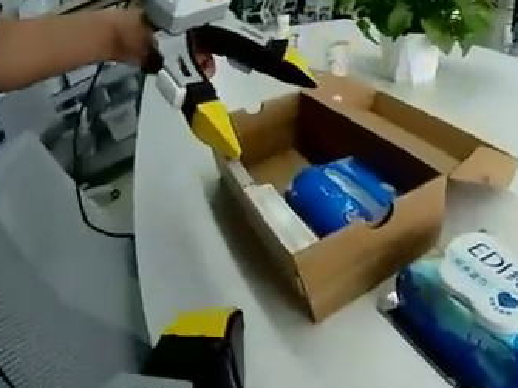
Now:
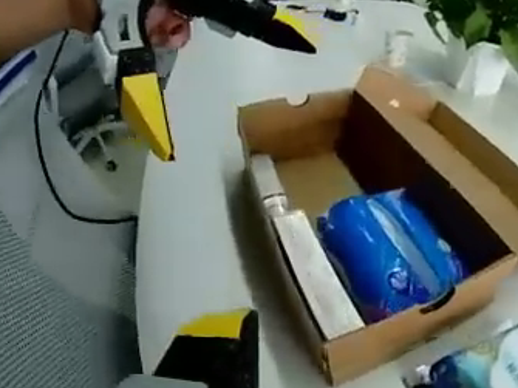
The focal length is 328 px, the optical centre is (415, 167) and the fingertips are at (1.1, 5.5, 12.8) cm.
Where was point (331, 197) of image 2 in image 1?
[293, 173]
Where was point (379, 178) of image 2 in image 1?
[333, 158]
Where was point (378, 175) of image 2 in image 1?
[331, 156]
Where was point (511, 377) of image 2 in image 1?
[458, 269]
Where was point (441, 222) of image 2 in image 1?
[384, 173]
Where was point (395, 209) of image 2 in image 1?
[345, 170]
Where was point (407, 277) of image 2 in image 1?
[358, 212]
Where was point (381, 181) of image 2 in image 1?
[332, 156]
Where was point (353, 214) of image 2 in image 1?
[311, 179]
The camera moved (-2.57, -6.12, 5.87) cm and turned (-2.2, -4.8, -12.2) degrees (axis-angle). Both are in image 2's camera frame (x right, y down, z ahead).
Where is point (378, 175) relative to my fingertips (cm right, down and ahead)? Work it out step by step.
In image 1: (331, 156)
Lens distortion: small
Corrected for the turn = (331, 156) rotated by (2.2, 4.8, 12.2) degrees = (365, 129)
Disparity in y = 129 − 175 = -46 px
Pixels from centre = 129 − 167 = -38 px
Depth = (focal length × move down − pixels from centre × move ahead) ÷ disparity = (328 × (-6.12) − (-38) × 5.87) ÷ (-46) = (-2007.36 − (-223.06)) ÷ (-46) = -1784.3 ÷ (-46) = 38.8 cm
Right of the camera = (x − centre x) × depth ÷ focal length = (378 − 415) × 38.8 ÷ 328 = -4.4 cm
Down from the camera = (y − centre y) × depth ÷ focal length = (175 − 167) × 38.8 ÷ 328 = 0.9 cm
Offset = (right, down, depth) − fingertips = (-4.4, 0.9, 38.8) − (1.1, 5.5, 12.8) = (-5.5, -4.6, 26.0) cm
Would closing now pinch that exact spot? no
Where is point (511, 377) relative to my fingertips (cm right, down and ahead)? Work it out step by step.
In image 1: (458, 269)
Lens distortion: too large to triangulate
Estimated depth ≈ 17.1 cm
Right of the camera ≈ 6.1 cm
Down from the camera ≈ 13.5 cm
Offset = (right, down, depth) − fingertips = (6.1, 13.5, 17.1) − (1.1, 5.5, 12.8) = (5.0, 8.0, 4.3) cm
Would closing now pinch that exact spot? no
